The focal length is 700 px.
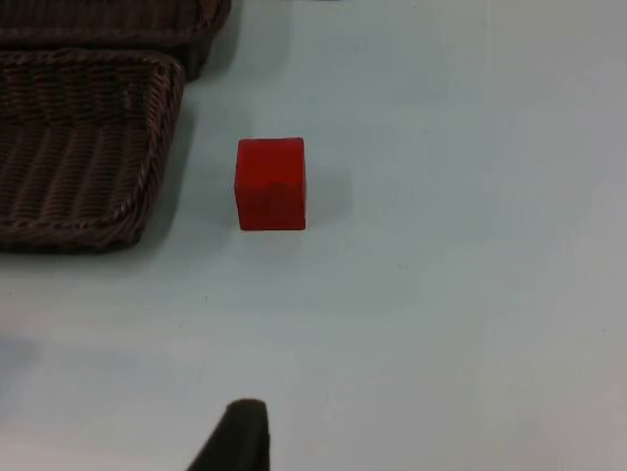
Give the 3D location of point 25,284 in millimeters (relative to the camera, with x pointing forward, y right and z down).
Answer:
(490, -203, 35)

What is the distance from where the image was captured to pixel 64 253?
0.502 meters

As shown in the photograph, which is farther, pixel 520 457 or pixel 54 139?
pixel 54 139

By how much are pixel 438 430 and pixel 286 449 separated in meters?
0.090

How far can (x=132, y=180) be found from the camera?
1.767 ft

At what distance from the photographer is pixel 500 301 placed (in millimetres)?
472

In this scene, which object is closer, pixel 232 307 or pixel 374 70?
pixel 232 307

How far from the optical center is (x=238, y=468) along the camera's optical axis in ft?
0.293

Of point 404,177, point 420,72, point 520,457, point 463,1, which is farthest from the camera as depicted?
point 463,1

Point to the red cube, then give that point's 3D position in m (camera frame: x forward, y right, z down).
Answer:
(269,185), at (0.484, -0.031, -0.035)

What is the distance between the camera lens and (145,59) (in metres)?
0.551

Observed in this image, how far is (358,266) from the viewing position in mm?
495

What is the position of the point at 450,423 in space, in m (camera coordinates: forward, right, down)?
(0.414, 0.081, 0.112)

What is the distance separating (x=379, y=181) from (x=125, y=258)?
8.00 inches

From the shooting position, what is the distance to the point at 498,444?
405 millimetres

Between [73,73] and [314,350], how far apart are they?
0.302 metres

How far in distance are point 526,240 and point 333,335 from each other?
162 millimetres

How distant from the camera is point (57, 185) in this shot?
0.539 metres
